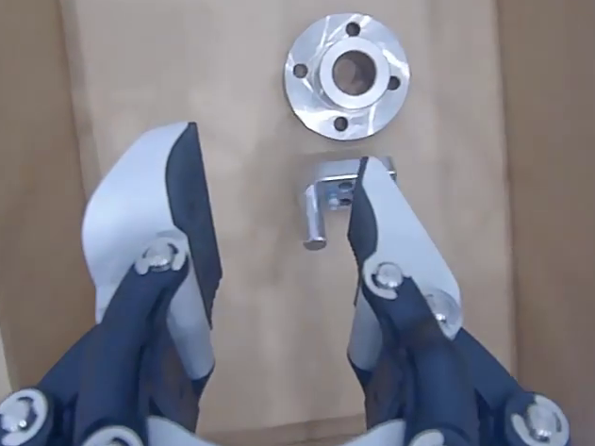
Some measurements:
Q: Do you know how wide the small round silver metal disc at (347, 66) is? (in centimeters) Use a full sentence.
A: The span of the small round silver metal disc at (347, 66) from edge to edge is 5.5 centimeters.
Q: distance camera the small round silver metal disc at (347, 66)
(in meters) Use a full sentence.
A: The small round silver metal disc at (347, 66) lies at roughly 0.200 meters from the camera.
